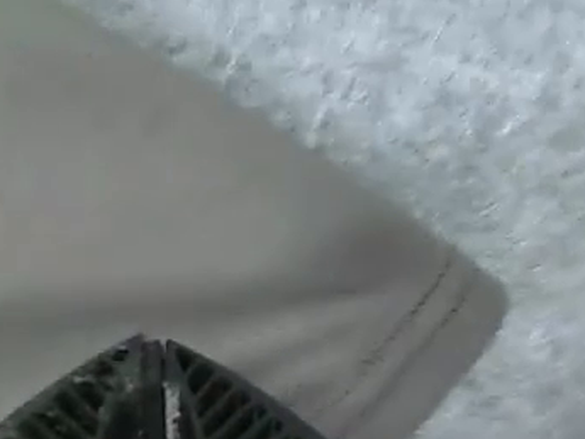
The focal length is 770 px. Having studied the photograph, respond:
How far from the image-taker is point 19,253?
0.173 metres

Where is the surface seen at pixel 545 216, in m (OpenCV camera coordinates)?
(0.060, -0.001, 0.192)

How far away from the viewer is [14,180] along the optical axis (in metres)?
0.169

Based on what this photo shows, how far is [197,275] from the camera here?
0.586 ft

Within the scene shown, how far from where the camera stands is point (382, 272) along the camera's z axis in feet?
0.614

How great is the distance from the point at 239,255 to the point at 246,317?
1.7 centimetres

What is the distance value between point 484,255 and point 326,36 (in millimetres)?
65

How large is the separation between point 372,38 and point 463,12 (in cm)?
2.0

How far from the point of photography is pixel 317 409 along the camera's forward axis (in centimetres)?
19.3

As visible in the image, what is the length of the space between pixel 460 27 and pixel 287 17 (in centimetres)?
3.8

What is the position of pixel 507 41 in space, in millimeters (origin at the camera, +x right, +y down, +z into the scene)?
(47, -39, 178)

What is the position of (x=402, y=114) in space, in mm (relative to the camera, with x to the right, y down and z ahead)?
(25, -24, 179)

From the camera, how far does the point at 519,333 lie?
0.653 ft

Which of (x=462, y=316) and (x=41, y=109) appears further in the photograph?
(x=462, y=316)

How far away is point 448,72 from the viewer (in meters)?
0.178

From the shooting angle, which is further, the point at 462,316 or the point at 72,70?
the point at 462,316

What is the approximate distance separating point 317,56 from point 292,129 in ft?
0.054

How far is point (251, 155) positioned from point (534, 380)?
95 mm

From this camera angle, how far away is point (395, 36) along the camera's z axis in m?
0.174

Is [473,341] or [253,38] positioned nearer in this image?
[253,38]

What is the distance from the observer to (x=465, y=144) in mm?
183
